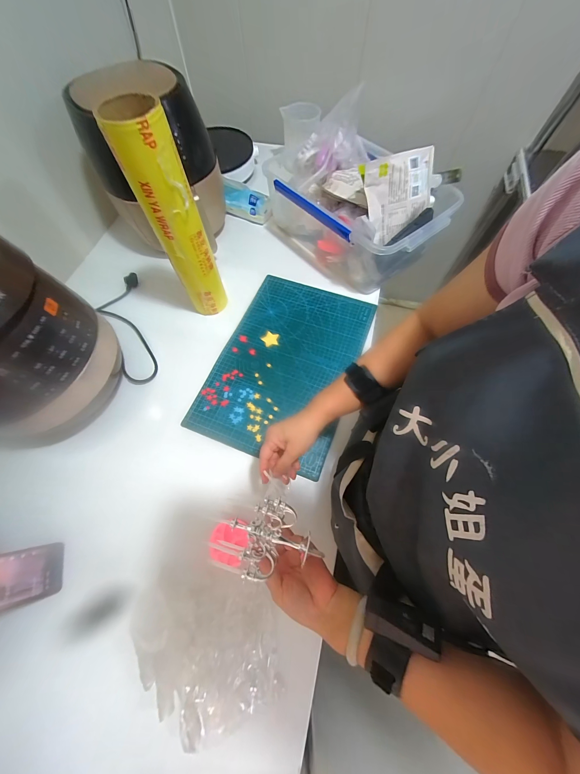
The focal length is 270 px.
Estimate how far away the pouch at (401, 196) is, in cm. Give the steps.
Endpoints: (386, 156), (386, 245)
Actual span ≈ 19.3 cm
Apparent span = 245 - 156 = 89 px
Depth = focal length × actual span / apparent span = 270 × 19.3 / 89 = 58.6 cm
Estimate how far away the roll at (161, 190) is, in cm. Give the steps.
Endpoints: (120, 96), (226, 307)
Actual span ≈ 46.9 cm
Apparent span = √((226 - 120)² + (307 - 96)²) = 236 px
Depth = focal length × actual span / apparent span = 270 × 46.9 / 236 = 53.7 cm
